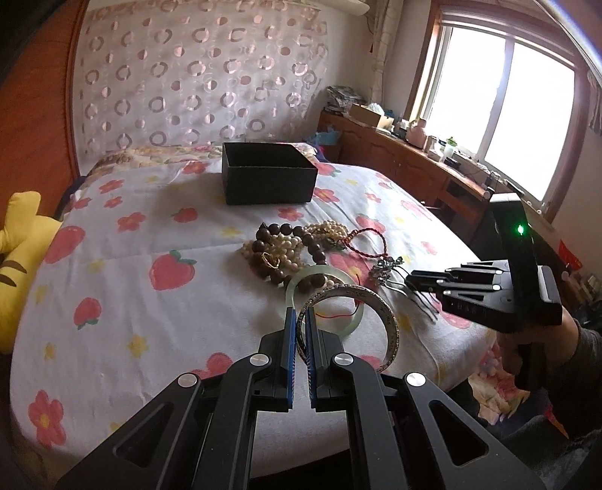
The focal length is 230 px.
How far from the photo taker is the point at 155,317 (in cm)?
16.2

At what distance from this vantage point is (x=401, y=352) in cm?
18.2

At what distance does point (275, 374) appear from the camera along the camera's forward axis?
75mm

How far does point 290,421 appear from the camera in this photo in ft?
0.41

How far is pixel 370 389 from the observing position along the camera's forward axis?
6.2 cm

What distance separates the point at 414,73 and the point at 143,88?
7.639 ft

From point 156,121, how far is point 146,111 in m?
0.14

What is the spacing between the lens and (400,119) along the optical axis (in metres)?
1.69

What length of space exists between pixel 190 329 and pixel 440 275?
0.825 feet

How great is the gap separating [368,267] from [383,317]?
13.1 centimetres

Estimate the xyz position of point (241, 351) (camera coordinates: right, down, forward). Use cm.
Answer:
(-4.4, 7.1, 16.0)

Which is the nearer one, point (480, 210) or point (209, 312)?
point (209, 312)

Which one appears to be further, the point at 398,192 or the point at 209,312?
the point at 398,192

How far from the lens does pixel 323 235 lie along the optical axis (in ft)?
0.91

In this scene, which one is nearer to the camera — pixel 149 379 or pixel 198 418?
pixel 198 418

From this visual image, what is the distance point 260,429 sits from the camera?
0.12 meters

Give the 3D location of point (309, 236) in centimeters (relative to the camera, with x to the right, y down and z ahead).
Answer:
(1.0, -2.2, 25.4)

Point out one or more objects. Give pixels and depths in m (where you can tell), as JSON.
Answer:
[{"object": "silver bangle", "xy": [376, 320]}, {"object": "bed", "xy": [150, 301], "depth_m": 0.171}]
